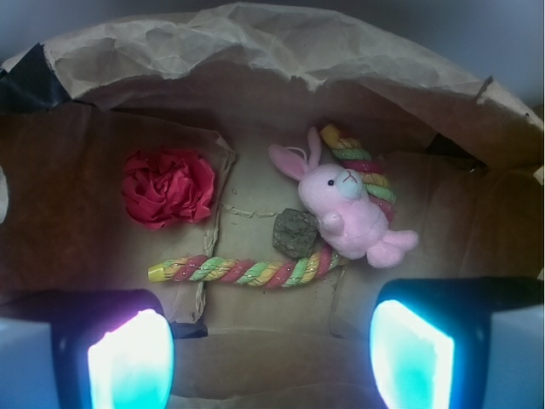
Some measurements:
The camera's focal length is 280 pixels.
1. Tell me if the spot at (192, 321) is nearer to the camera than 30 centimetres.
Yes.
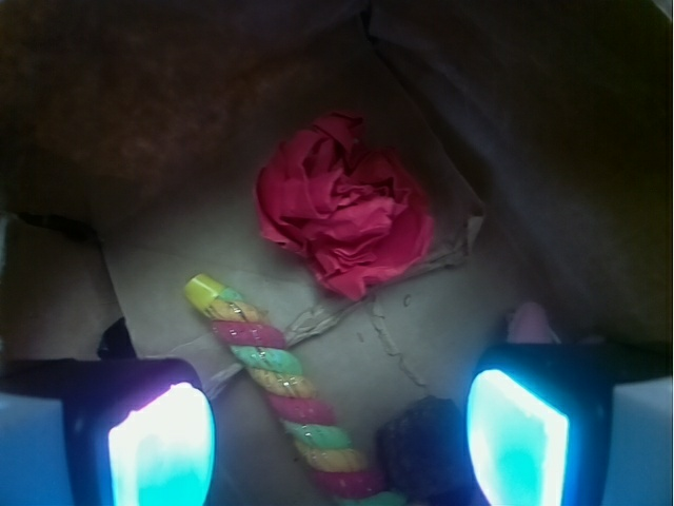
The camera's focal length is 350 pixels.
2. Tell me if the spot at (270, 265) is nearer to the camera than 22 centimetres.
Yes.
